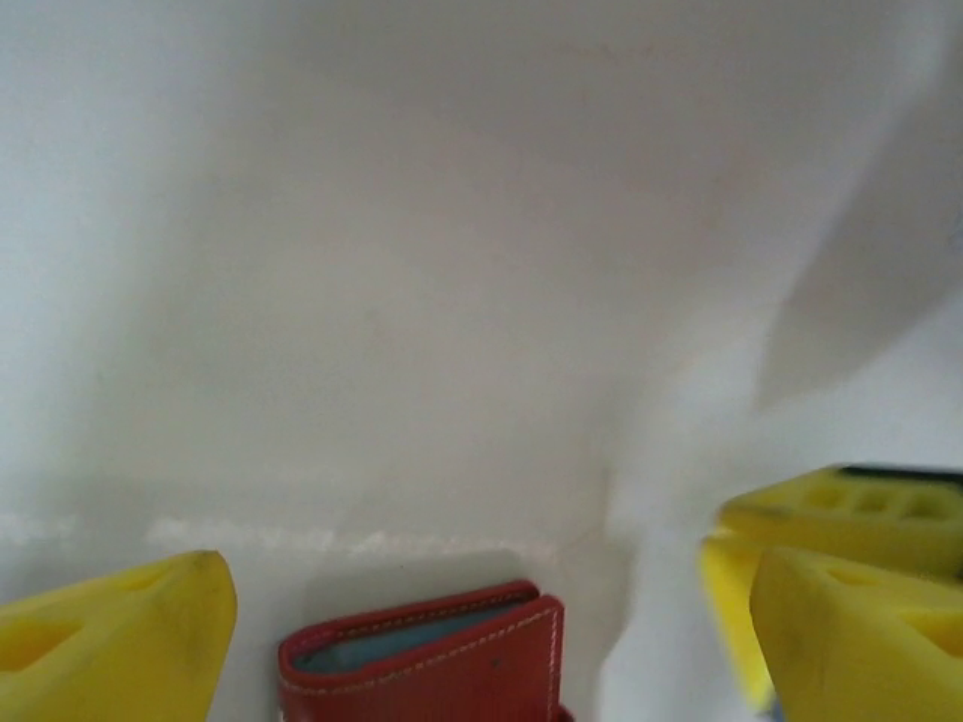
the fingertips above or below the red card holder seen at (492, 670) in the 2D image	above
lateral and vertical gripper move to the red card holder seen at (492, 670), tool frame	0.1 centimetres to the right, 6.5 centimetres down
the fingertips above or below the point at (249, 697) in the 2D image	above
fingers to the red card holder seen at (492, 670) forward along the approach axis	3.2 centimetres
